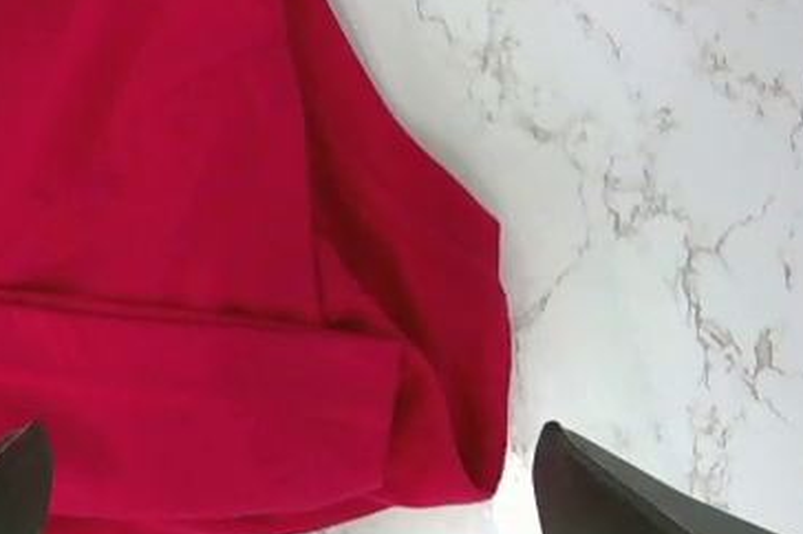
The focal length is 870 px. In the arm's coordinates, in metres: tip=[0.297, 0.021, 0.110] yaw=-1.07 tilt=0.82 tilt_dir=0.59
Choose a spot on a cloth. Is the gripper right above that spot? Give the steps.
Cloth: pixel (62, 164)
Going straight down, the gripper lands at: (317, 397)
Gap right in the image ≈ -0.070 m
Gap up in the image ≈ 0.062 m
Image right, in the arm's axes = (cos(yaw), sin(yaw)) = (cos(-1.07), sin(-1.07)) = (0.480, -0.877)
Image up, in the arm's axes = (-sin(yaw), cos(yaw)) = (0.877, 0.480)
Move = gap right · image right + gap up · image up = -0.070 · (0.480, -0.877) + 0.062 · (0.877, 0.480) = (0.021, 0.091) m
Goal = tip + move = (0.297, 0.021) + (0.021, 0.091) = (0.318, 0.112) m
Distance to move = √(0.021² + 0.091²) = 0.093 m
Lined up (within 0.02 m)? 0.093 ≥ 0.02, so no
